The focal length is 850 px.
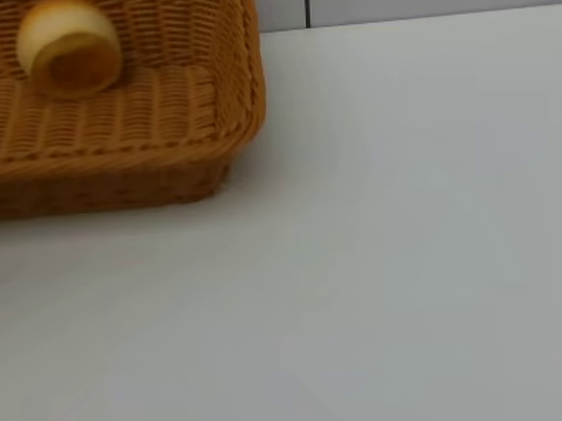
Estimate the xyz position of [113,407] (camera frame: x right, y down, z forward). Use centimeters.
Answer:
(-9.5, 11.1, 47.9)

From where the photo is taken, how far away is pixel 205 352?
0.502 m

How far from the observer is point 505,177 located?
1.936ft

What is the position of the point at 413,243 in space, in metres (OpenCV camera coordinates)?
(0.085, 0.022, 0.552)

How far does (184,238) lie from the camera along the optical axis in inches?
22.53

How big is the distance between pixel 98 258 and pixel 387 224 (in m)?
0.192

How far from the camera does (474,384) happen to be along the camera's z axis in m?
0.471

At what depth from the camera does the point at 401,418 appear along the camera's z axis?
45.9 centimetres

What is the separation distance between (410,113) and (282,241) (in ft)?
0.523

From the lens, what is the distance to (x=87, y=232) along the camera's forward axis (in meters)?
0.583

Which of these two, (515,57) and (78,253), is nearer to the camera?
(78,253)

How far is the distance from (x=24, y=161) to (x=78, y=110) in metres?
0.156

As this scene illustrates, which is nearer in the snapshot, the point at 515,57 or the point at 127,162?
the point at 127,162

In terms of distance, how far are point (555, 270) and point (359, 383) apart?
0.480 ft

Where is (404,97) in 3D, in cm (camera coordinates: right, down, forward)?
(9.5, -8.6, 66.4)

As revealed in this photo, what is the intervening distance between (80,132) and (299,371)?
0.926 ft

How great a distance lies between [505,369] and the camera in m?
0.477

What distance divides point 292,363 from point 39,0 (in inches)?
13.96

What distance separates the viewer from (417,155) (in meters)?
0.614

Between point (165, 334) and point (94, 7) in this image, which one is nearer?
point (165, 334)

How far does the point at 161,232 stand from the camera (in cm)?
57.7
